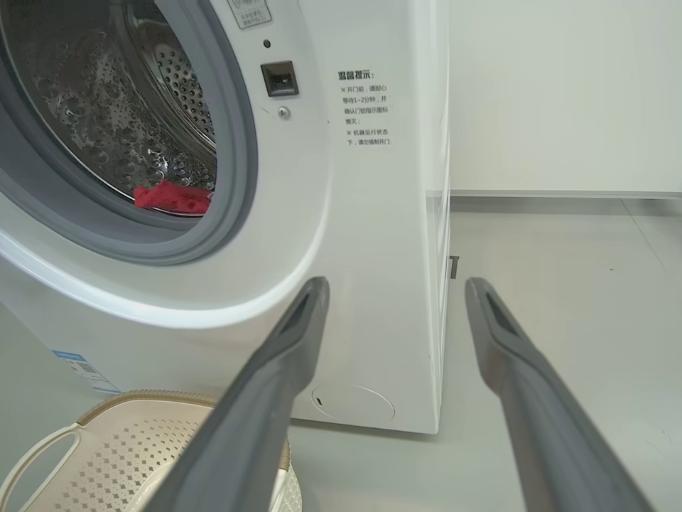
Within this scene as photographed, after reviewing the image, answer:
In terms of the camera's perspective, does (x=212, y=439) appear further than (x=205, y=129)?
No

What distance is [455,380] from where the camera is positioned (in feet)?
1.737

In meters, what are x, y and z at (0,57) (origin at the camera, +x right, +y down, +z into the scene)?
(-0.339, -0.197, 0.378)

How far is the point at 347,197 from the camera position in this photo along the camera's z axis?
265mm

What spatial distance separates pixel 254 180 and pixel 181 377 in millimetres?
338

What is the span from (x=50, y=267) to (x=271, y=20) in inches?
15.84

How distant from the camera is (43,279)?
436 millimetres

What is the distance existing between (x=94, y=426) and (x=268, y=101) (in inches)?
17.38

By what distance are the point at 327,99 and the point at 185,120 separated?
1.875 ft

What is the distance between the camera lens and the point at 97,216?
41.6cm

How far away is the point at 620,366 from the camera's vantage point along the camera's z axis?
0.481 meters

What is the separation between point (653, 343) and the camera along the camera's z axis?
19.68 inches

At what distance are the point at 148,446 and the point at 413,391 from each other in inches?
14.69

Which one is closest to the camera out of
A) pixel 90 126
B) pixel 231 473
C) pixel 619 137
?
pixel 231 473

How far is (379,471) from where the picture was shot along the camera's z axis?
1.451 feet

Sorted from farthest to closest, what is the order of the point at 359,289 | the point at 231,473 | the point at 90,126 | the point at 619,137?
the point at 619,137
the point at 90,126
the point at 359,289
the point at 231,473

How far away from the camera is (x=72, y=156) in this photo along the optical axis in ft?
1.465

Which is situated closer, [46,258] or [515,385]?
[515,385]

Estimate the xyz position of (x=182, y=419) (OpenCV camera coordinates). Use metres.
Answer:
(-0.203, 0.210, 0.451)

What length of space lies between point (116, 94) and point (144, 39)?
0.350ft

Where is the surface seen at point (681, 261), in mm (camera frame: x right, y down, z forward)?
(707, 7, 630)

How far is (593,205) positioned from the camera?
0.859 m
